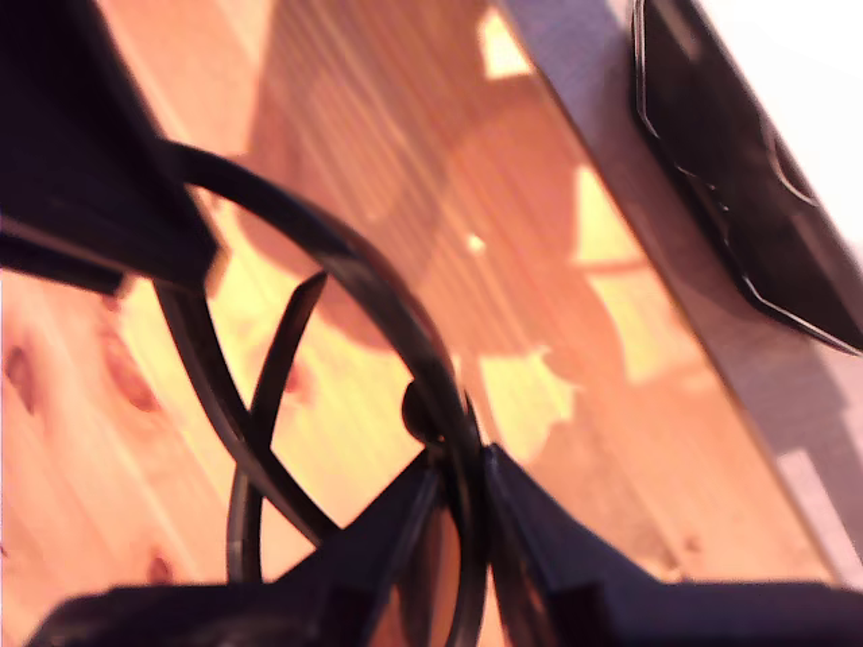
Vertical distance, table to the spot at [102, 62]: 14.2 cm
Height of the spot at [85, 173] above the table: 14.3 cm
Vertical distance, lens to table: 20.9 cm
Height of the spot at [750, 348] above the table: 0.0 cm
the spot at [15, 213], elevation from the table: 15.6 cm
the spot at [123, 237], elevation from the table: 14.0 cm
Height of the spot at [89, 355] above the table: 0.0 cm
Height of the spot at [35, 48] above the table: 14.8 cm
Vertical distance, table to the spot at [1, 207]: 15.7 cm
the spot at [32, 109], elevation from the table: 14.9 cm
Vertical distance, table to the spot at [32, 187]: 15.2 cm
